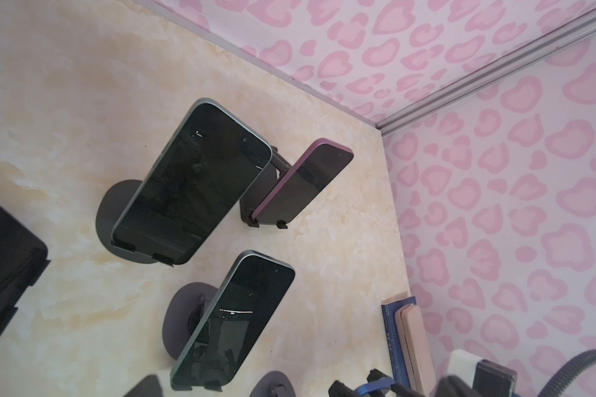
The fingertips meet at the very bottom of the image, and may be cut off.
Operator: Tool tip moves 4 inches along its heading. Still short of the grey round phone stand near (195, 295) afterwards? (Y/N)
Robot: Y.
Operator: Tool tip moves 20 inches along its heading. Still short of the round-based phone stand near (121, 192) afterwards? (Y/N)
Robot: N.
Operator: Tool tip moves 20 inches along its heading. Still short of the dark phone near (326, 158) afterwards? (Y/N)
Robot: N.
Operator: Need the left-right offset of the round-based phone stand near (121, 192) wrt the fingertips. In inches, please.
Robot: 7.1 to the left
Operator: Checking alignment with the dark phone near (326, 158): does the arm go left or right?
Robot: right
